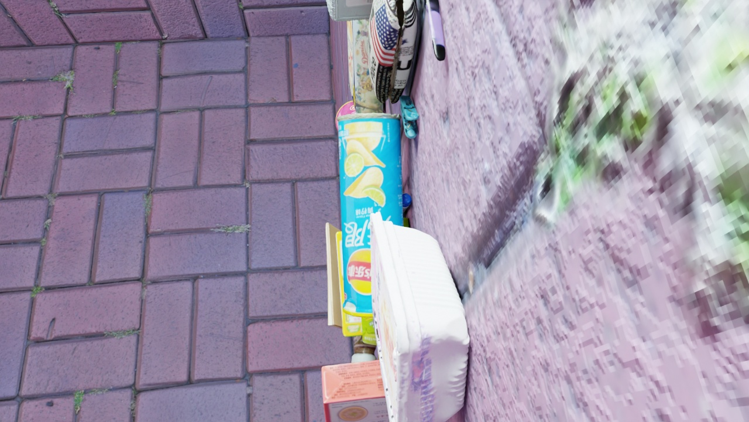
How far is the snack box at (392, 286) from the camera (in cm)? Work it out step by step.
Edges: (390, 221), (395, 361)
Physical span across the view ≈ 17.3 cm
Apparent span = √((395 - 390)² + (361 - 221)²) = 140 px
Focal length ≈ 540 px
Distance = focal length × physical span / apparent span = 540 × 17.3 / 140 = 66.7 cm
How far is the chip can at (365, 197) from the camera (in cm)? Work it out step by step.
Edges: (362, 113), (370, 312)
Physical span across the view ≈ 21.6 cm
Apparent span = √((370 - 362)² + (312 - 113)²) = 199 px
Distance = focal length × physical span / apparent span = 540 × 21.6 / 199 = 58.6 cm
